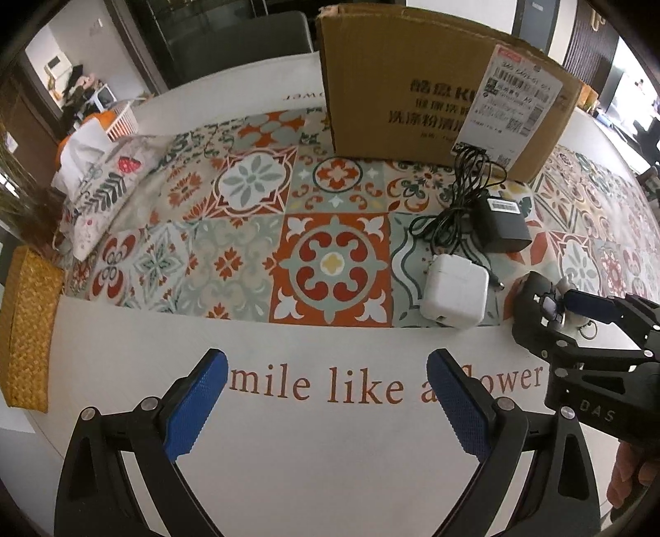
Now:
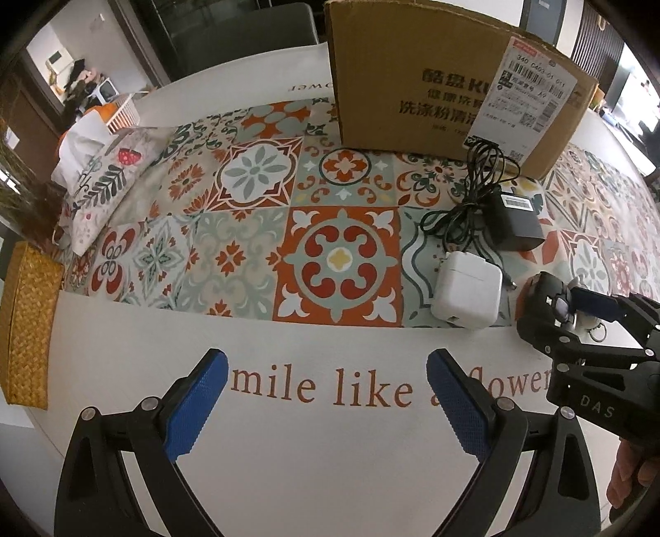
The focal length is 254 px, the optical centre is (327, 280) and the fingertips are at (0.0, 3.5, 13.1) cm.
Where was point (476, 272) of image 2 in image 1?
[463, 273]
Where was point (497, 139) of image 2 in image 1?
[485, 145]
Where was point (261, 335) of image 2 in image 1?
[258, 336]
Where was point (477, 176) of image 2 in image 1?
[464, 181]
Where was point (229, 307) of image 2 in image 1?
[228, 310]
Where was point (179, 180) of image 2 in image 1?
[178, 188]
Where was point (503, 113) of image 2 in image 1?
[489, 119]
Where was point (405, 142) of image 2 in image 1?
[395, 150]
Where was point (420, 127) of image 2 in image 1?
[409, 135]
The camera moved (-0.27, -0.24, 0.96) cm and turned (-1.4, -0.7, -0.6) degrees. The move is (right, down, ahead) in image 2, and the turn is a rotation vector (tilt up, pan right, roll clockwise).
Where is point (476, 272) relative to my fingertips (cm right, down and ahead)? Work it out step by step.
Match in image 1: (463, 273)
Lens distortion: too large to triangulate
Estimated depth ≈ 14.7 cm
Right of the camera ≈ 9.8 cm
Down from the camera ≈ -0.6 cm
From the fingertips = (right, down, depth) − fingertips = (9.8, -0.6, 14.7) − (0.0, 3.5, 13.1) = (9.8, -4.1, 1.6) cm
Would the fingertips close on that exact spot? no
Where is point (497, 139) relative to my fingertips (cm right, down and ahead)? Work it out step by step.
Match in image 1: (485, 145)
Lens distortion: too large to triangulate
Estimated depth ≈ 17.0 cm
Right of the camera ≈ 15.9 cm
Down from the camera ≈ -13.2 cm
From the fingertips = (right, down, depth) − fingertips = (15.9, -13.2, 17.0) − (0.0, 3.5, 13.1) = (15.9, -16.7, 3.9) cm
Would the fingertips close on that exact spot? no
